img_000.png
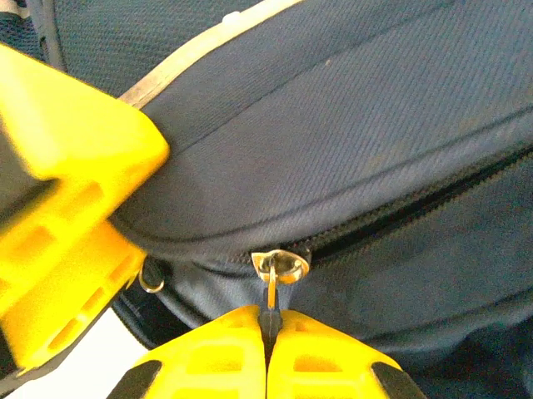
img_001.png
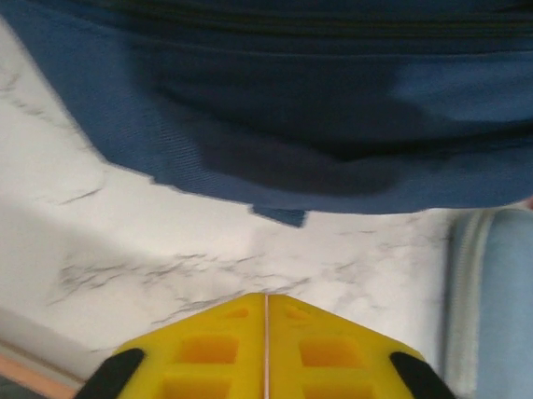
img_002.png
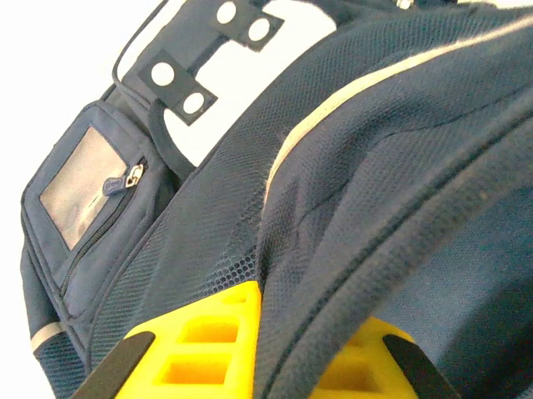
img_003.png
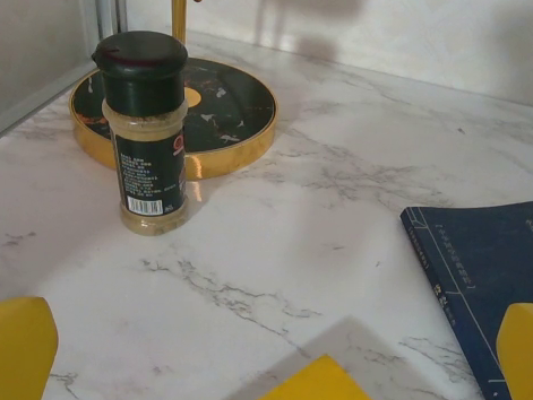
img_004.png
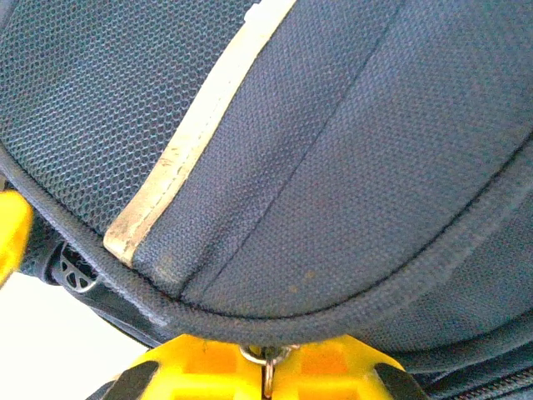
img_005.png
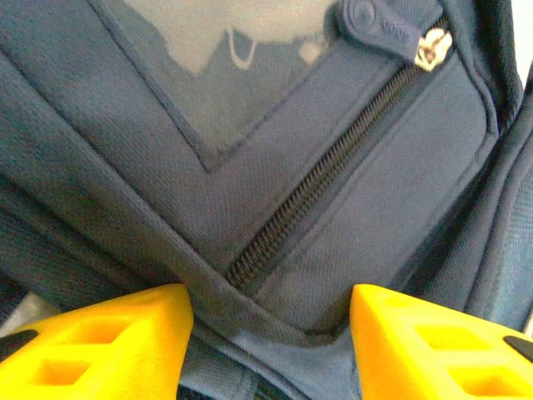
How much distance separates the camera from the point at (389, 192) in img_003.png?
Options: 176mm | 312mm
312mm
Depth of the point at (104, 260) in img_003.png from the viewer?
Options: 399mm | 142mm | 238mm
238mm
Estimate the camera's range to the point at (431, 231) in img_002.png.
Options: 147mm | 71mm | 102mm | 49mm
49mm
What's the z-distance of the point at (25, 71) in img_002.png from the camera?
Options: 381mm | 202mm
381mm
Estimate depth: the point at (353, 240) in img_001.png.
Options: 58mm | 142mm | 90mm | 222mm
222mm
